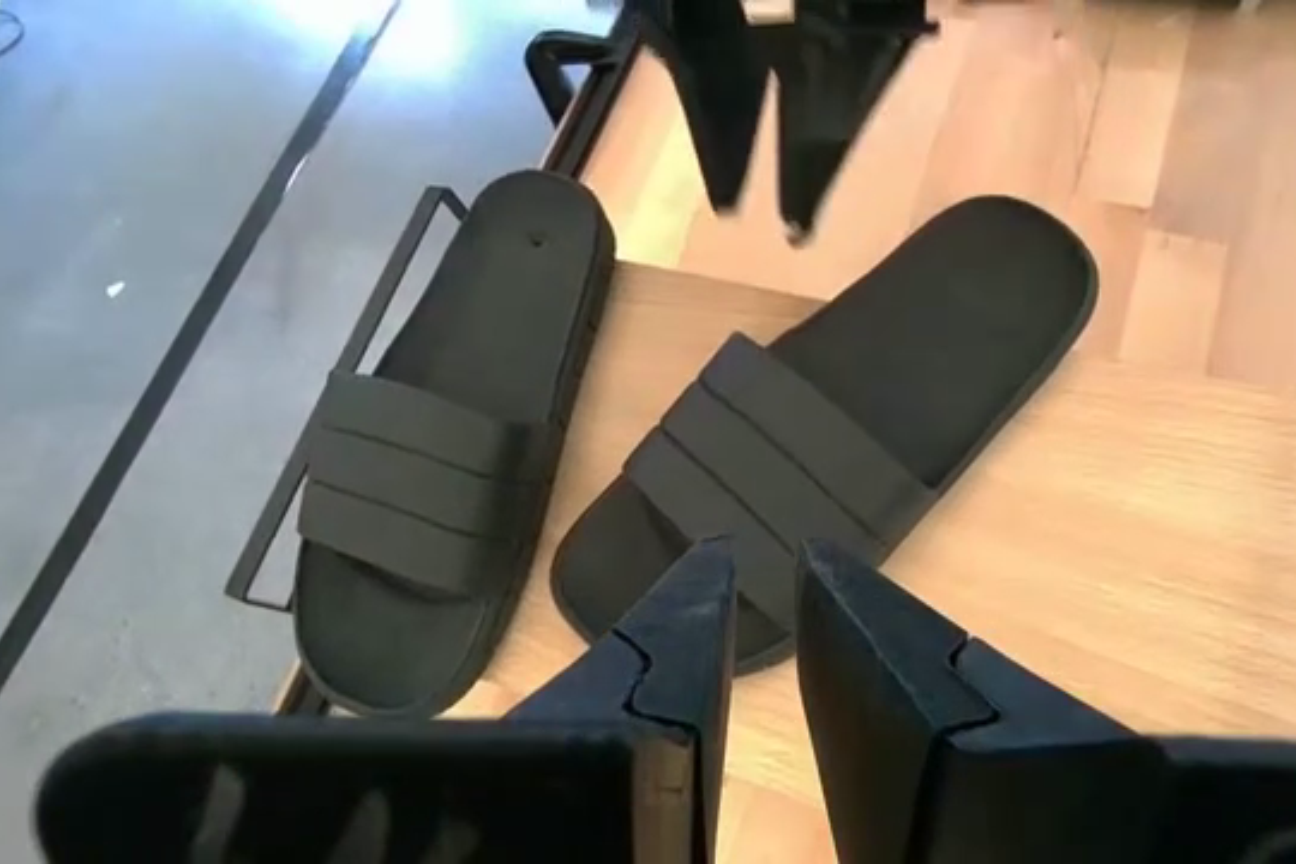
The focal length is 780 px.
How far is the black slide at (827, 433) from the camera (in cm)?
28.0
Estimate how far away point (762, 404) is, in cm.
27.9
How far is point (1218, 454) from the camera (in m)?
0.294
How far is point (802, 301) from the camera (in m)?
0.358
